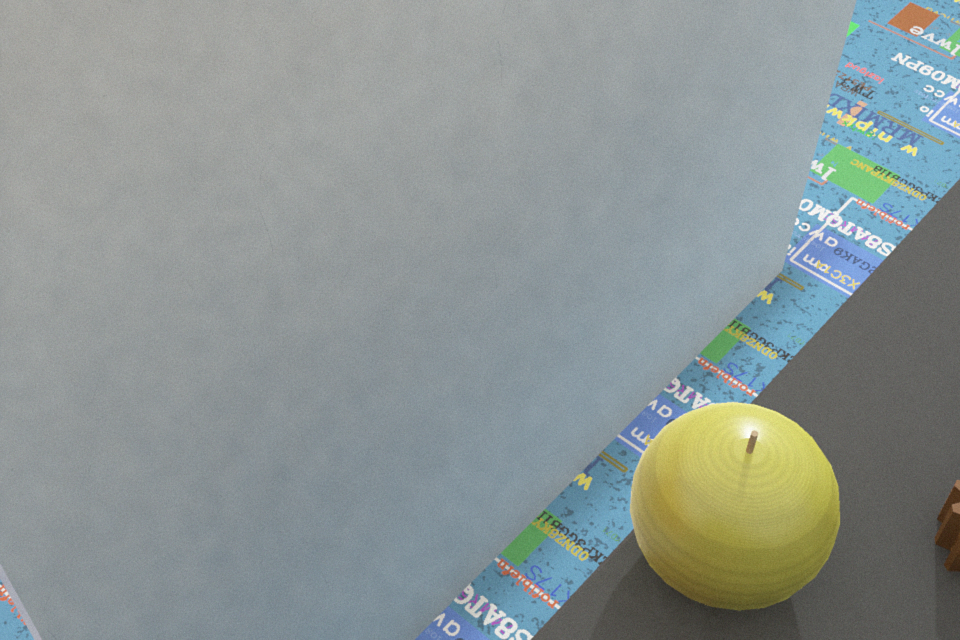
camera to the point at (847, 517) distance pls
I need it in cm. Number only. 49.3
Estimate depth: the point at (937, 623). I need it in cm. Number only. 46.4
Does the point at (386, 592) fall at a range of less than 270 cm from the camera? yes
